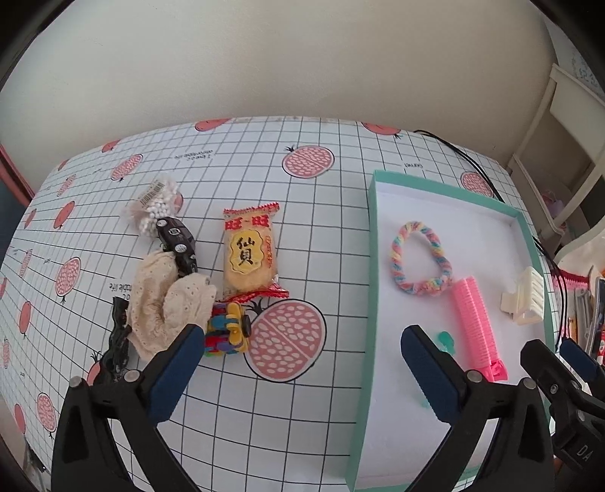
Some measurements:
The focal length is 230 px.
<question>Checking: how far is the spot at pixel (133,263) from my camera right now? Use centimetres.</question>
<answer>21.0 centimetres</answer>
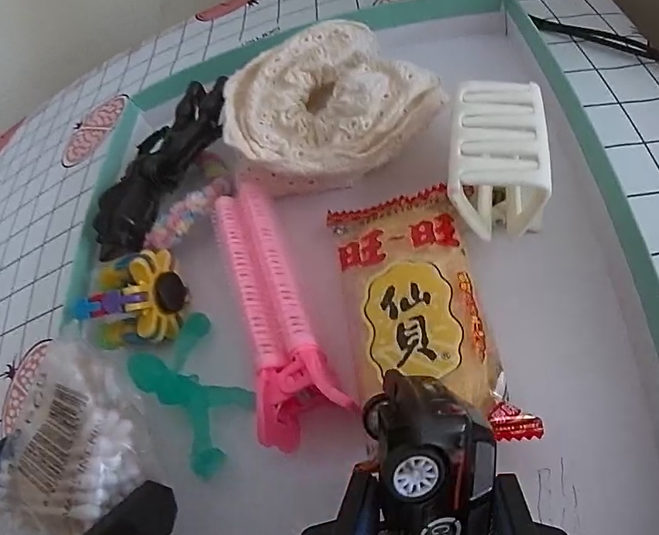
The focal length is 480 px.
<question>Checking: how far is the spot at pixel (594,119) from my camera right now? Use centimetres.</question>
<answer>19.4 centimetres</answer>
